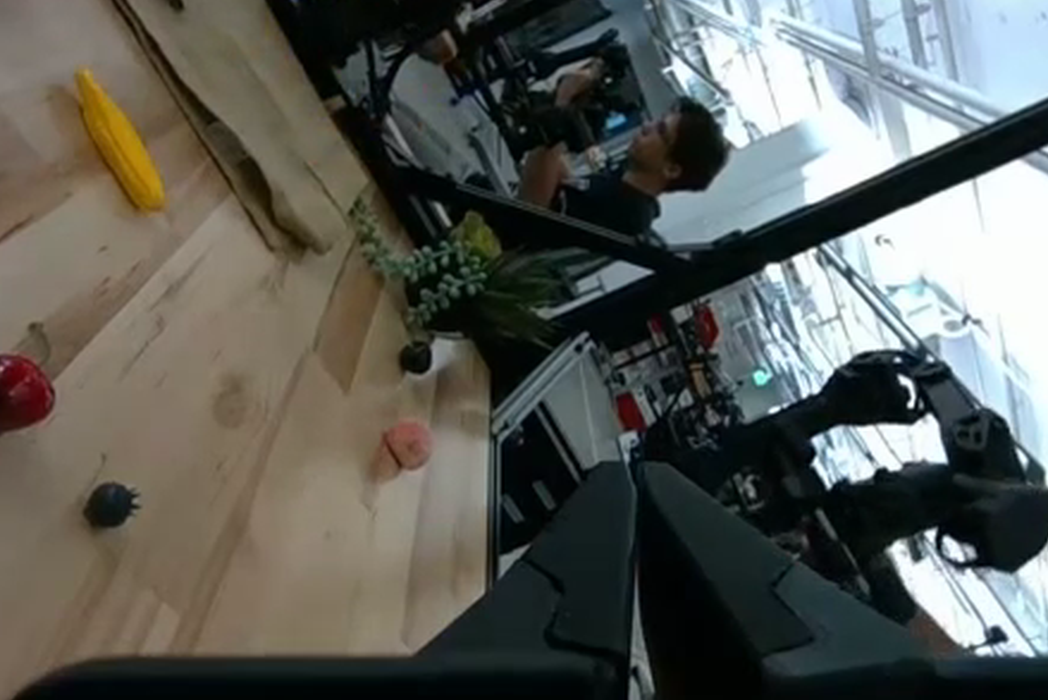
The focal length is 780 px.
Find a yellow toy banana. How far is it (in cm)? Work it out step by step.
Position in the image: (106, 120)
Opposite edges: (78, 71), (155, 208)
Apparent size = √((155 − 78)² + (208 − 71)²) = 157 px
True size ≈ 6.7 cm
Distance = focal length × true size ÷ apparent size = 780 × 6.7 ÷ 157 = 33.3 cm
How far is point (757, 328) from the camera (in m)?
4.563
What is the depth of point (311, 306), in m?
0.486
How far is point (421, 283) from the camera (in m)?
0.645
